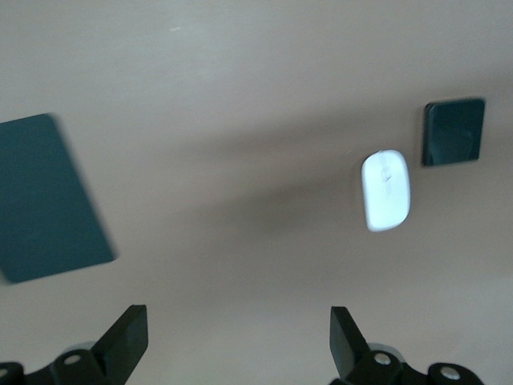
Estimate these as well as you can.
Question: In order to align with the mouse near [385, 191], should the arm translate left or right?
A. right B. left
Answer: A. right

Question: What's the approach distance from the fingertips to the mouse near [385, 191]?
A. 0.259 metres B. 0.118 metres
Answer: A. 0.259 metres

